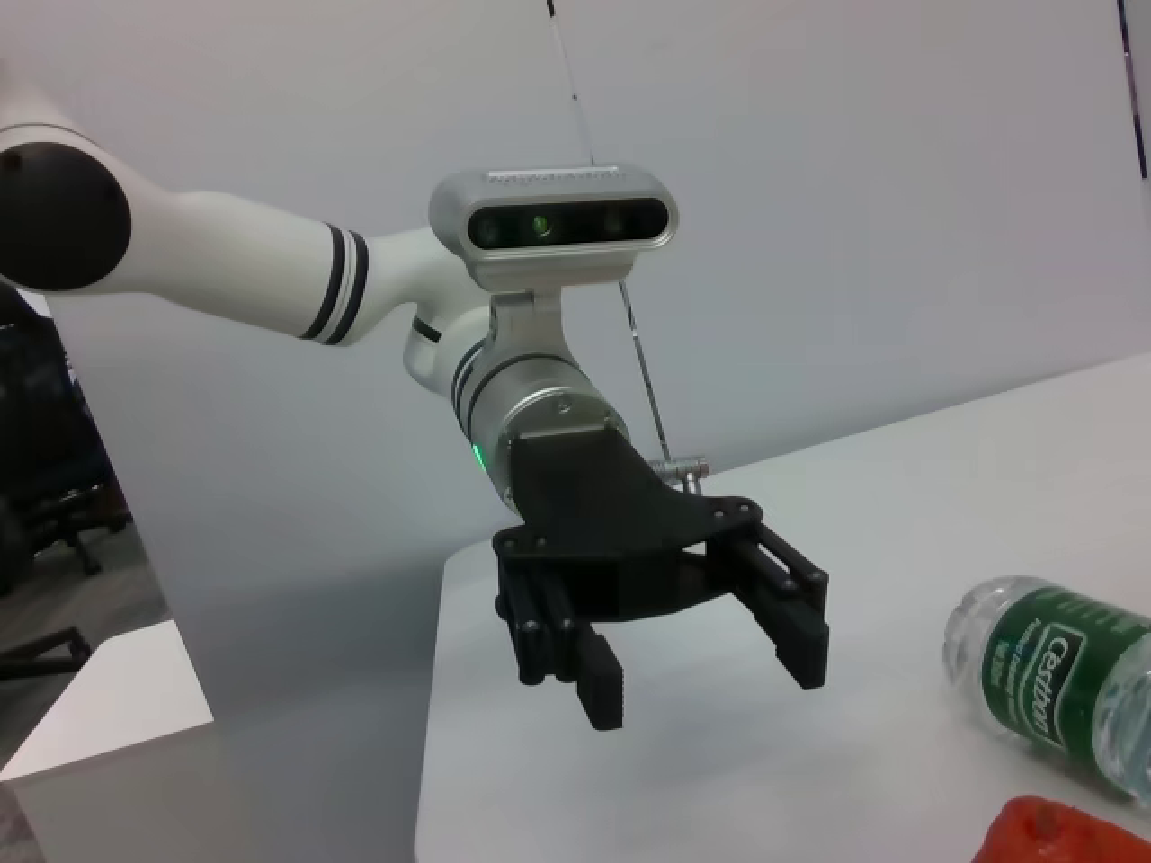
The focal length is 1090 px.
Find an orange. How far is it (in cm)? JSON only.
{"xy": [1070, 836], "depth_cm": 29.5}
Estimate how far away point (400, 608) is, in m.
0.884
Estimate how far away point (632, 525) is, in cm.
36.9
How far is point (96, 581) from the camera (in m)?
3.607
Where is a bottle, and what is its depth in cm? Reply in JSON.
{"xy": [1061, 675], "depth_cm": 38.9}
